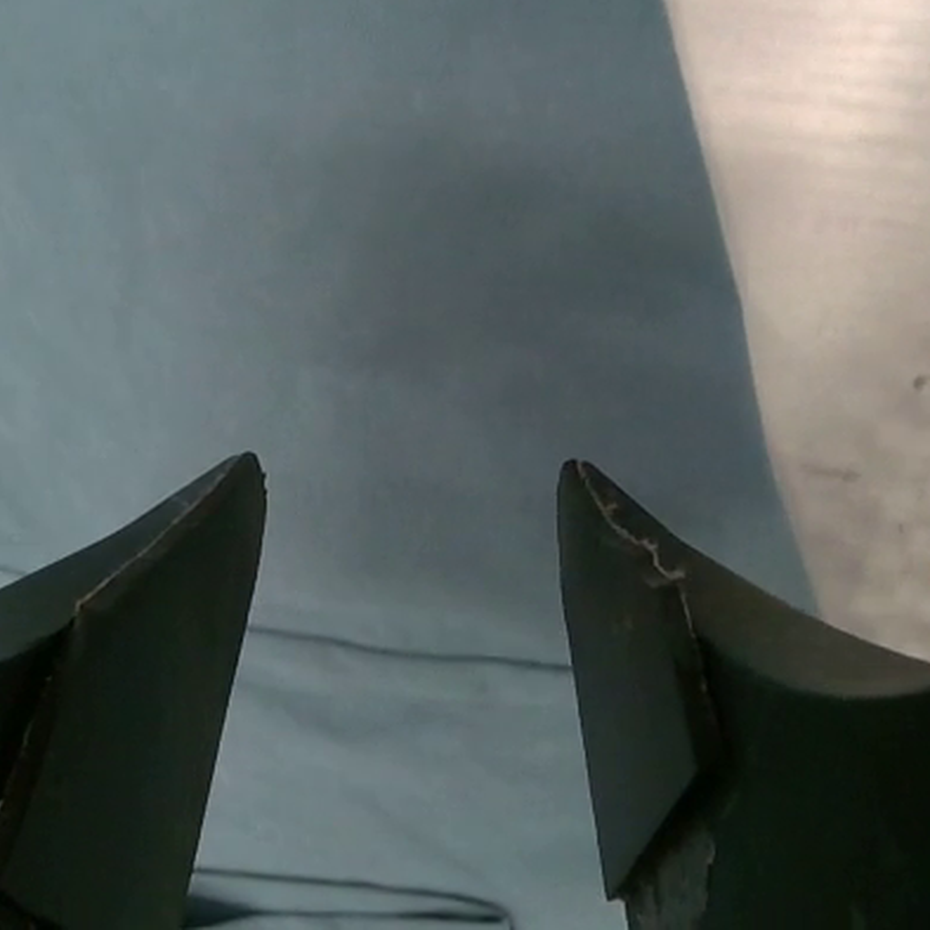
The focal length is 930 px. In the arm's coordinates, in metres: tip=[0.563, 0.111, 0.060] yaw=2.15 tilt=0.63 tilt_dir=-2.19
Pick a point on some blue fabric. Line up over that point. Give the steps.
Blue fabric: pixel (192, 133)
Where the gripper would land: (466, 402)
Gap right in the image ≈ -0.055 m
Gap up in the image ≈ 0.051 m
Image right, in the arm's axes = (cos(yaw), sin(yaw)) = (cos(2.15), sin(2.15)) = (-0.547, 0.837)
Image up, in the arm's axes = (-sin(yaw), cos(yaw)) = (-0.837, -0.547)
Move = gap right × image right + gap up × image up = -0.055 × (-0.547, 0.837) + 0.051 × (-0.837, -0.547) = (-0.013, -0.074) m
Goal = tip + move = (0.563, 0.111) + (-0.013, -0.074) = (0.550, 0.037) m
Length of the move = √((-0.013)² + (-0.074)²) = 0.075 m
Lined up to begin with (within 0.02 m)? 0.075 ≥ 0.02, so no
